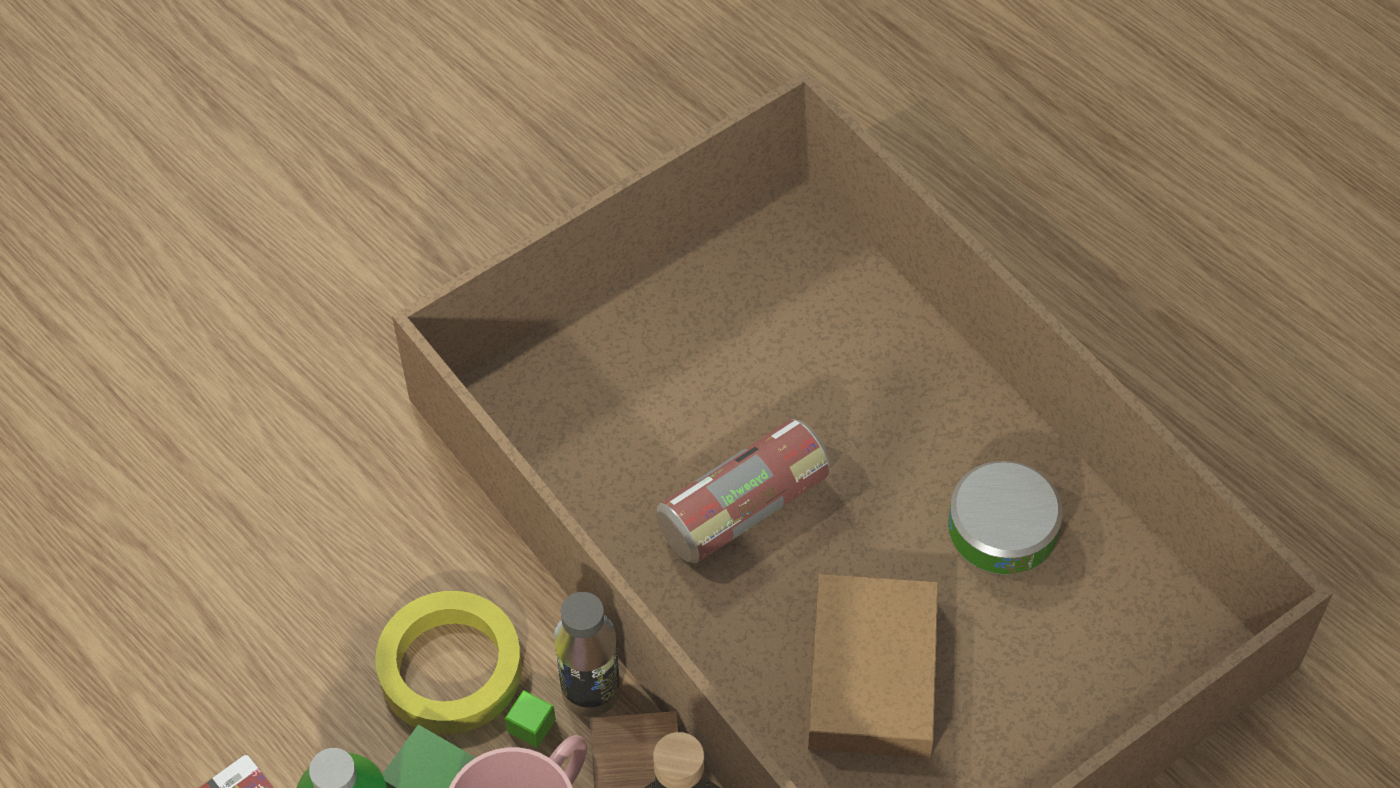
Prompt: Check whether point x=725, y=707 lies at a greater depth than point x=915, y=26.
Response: Nope

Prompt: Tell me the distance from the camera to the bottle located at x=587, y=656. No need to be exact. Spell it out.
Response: One hundred sixty-eight centimetres

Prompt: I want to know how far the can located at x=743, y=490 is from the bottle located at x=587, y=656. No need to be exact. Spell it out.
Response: Twenty centimetres

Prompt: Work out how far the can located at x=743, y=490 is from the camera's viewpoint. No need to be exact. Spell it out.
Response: One hundred eighty centimetres

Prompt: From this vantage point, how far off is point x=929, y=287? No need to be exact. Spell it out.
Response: One hundred ninety-four centimetres

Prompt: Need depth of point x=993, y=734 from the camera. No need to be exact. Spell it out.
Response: One hundred seventy-five centimetres

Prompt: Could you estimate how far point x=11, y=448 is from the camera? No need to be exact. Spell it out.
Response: One hundred eighty-nine centimetres

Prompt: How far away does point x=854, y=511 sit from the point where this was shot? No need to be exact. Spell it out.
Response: One hundred eighty-five centimetres

